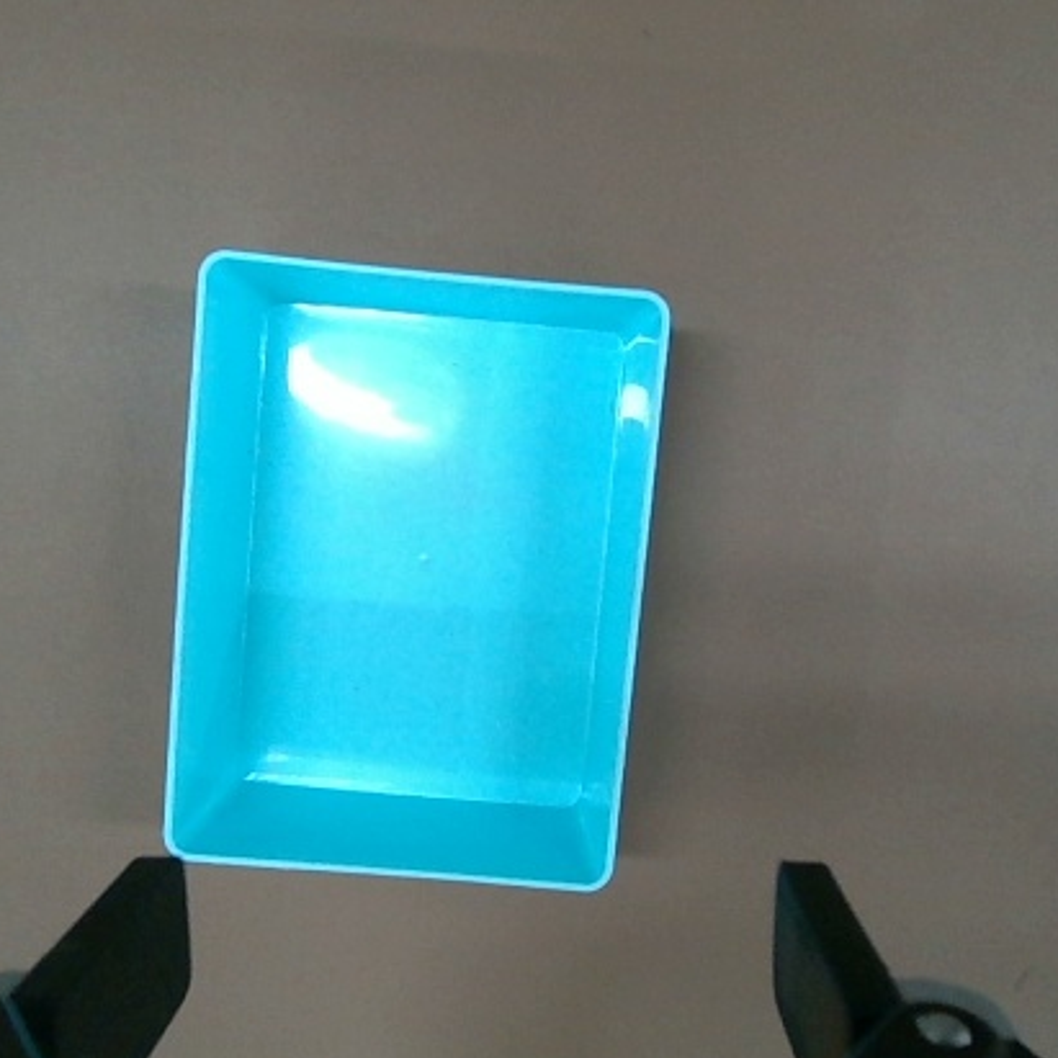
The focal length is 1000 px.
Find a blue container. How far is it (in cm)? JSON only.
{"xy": [423, 446], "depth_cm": 61.6}
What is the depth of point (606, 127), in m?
0.603
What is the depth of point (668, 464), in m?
0.623
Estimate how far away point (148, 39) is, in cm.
58.8
